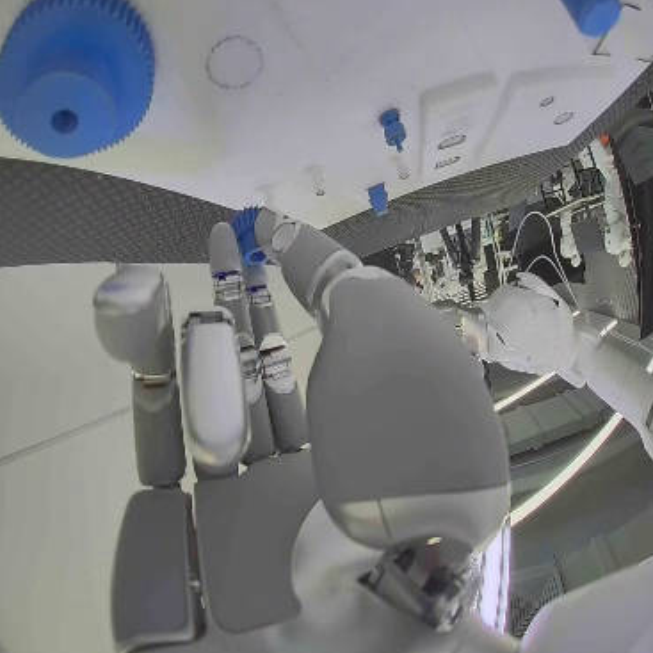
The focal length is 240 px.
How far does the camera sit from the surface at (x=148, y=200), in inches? The depth is 5.5 in.
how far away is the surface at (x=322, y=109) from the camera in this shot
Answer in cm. Maybe 11.7 cm.
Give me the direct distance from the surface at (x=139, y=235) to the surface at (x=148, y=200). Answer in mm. Straight line: 57 mm.
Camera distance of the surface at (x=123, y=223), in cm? Around 14.9 cm.
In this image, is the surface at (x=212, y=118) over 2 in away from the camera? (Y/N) Y
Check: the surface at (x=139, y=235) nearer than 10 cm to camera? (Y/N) N
